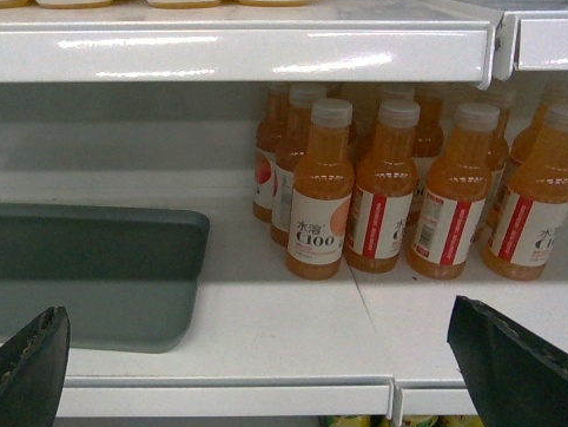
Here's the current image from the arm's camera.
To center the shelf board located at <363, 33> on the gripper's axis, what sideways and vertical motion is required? right: 7.5 centimeters, up: 2.2 centimeters
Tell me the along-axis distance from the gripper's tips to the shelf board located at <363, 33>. around 21.9 centimeters
